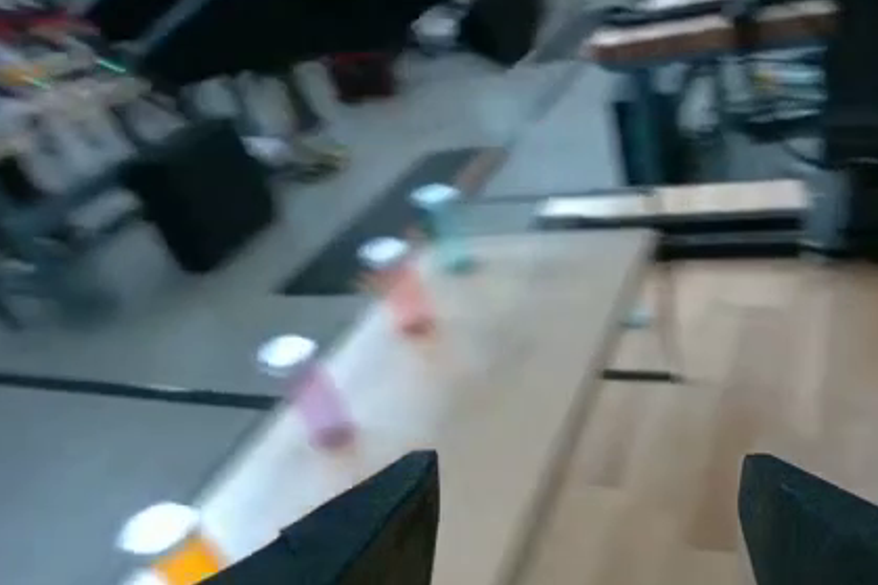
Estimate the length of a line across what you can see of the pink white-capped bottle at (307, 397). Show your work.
Actual size ~ 7.0 cm
Opposite edges: (278, 336), (332, 447)
Size in the image = sqrt((332 - 278)**2 + (447 - 336)**2) = 123 px
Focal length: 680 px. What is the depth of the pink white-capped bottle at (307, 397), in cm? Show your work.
Distance from the camera = focal length * actual size / size in the image = 680 * 7.0 / 123 = 38.7 cm
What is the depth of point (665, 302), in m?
0.692
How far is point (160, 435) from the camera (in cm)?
216.7
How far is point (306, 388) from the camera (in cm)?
37.4
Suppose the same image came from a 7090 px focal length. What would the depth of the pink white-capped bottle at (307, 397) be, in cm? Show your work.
Distance from the camera = focal length * actual size / size in the image = 7090 * 7.0 / 123 = 403.5 cm
